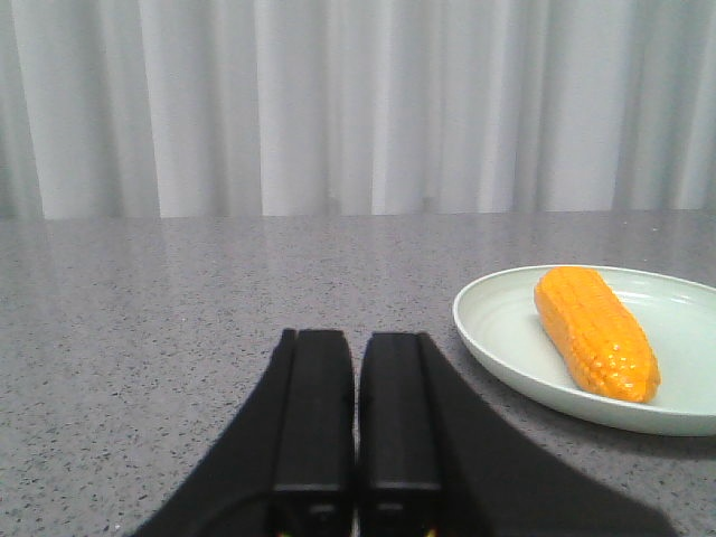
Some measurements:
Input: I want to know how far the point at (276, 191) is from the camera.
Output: approximately 716 millimeters
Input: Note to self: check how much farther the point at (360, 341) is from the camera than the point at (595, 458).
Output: approximately 116 millimeters
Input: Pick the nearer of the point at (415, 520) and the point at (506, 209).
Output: the point at (415, 520)
